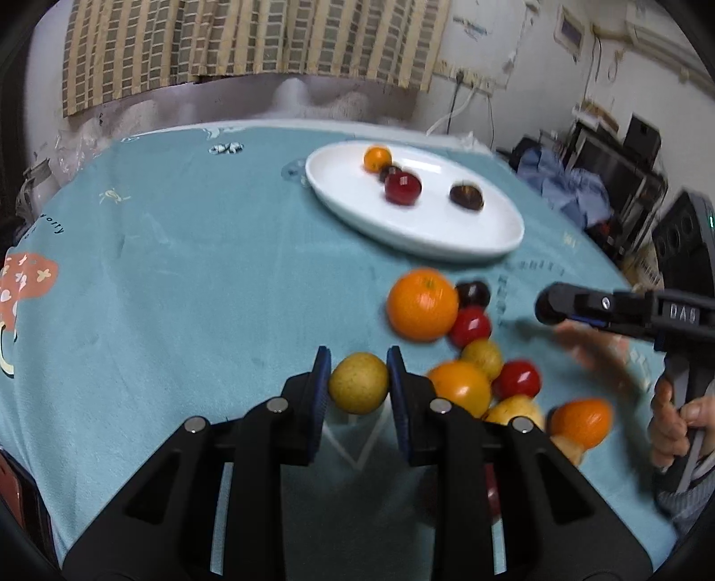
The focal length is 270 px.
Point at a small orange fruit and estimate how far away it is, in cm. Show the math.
Position in the image: (423, 301)
Edges: (398, 333), (446, 280)
Apparent size = sqrt((446 - 398)**2 + (333 - 280)**2) = 72 px
Physical size ~ 4.5 cm
Depth = focal length * physical size / apparent size = 270 * 4.5 / 72 = 16.9 cm
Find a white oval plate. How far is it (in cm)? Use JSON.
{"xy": [492, 229], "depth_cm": 29.3}
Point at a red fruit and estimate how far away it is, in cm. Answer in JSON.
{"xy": [473, 325], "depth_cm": 16.7}
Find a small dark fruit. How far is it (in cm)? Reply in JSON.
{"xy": [473, 293], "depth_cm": 18.9}
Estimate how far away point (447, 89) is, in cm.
91.8
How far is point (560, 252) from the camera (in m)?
0.291
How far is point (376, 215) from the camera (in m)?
0.267
